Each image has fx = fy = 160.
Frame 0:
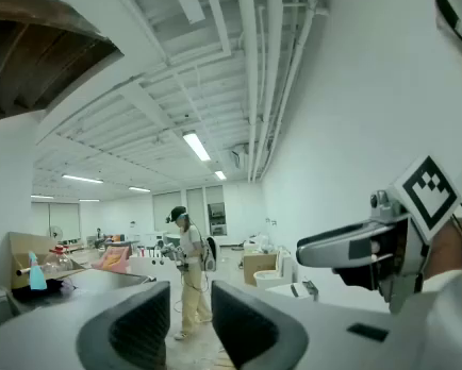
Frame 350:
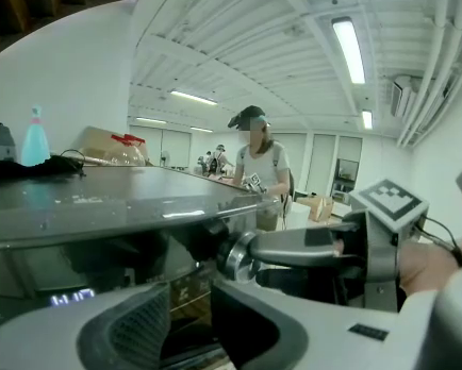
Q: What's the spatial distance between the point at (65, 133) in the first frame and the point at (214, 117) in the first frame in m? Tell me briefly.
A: Just about 2.35 meters.
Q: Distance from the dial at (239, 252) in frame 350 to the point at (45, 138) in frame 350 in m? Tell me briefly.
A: My estimate is 0.54 meters.
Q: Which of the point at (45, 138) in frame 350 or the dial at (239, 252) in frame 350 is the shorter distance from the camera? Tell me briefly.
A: I'd say the dial at (239, 252) in frame 350.
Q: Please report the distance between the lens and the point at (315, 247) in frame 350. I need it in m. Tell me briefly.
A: It's roughly 0.13 meters from the lens.
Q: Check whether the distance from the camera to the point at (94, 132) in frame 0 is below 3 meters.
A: yes
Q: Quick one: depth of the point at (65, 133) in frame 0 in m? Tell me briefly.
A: That's 1.60 meters.
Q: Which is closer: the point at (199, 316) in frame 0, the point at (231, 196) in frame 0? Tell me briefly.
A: The point at (199, 316) in frame 0 is closer.
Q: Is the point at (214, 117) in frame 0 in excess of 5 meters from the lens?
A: no
